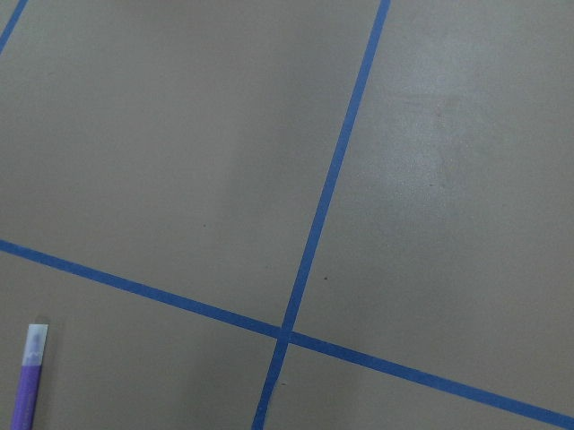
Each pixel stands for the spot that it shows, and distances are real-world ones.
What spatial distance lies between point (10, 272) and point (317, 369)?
0.30 metres

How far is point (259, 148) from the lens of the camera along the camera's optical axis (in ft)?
1.33

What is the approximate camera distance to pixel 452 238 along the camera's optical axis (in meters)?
0.37

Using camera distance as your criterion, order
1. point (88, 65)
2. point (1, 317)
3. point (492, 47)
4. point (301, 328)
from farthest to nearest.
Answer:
point (88, 65)
point (492, 47)
point (1, 317)
point (301, 328)

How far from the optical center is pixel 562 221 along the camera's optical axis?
0.36m

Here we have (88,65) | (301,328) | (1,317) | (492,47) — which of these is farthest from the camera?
(88,65)

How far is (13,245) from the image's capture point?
1.316ft

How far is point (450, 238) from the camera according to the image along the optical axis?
369mm

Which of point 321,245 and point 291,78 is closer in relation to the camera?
point 321,245

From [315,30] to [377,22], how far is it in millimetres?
64

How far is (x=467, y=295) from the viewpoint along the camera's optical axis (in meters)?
0.36

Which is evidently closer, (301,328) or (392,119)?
(301,328)

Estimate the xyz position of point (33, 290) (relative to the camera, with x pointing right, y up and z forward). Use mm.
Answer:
(-239, -73, 388)

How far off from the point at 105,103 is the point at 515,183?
411 millimetres

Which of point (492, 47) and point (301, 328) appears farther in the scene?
point (492, 47)

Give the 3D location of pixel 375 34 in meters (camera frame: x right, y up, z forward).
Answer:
(0.091, 0.185, 0.426)

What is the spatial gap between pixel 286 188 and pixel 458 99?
188mm

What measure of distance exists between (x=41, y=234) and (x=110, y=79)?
17.5cm

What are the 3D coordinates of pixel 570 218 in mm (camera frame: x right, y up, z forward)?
(251, -4, 365)

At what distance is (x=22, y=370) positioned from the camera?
0.36m

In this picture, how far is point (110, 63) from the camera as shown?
1.455 ft

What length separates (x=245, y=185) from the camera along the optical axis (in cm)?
39.7

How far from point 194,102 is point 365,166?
18.5 centimetres
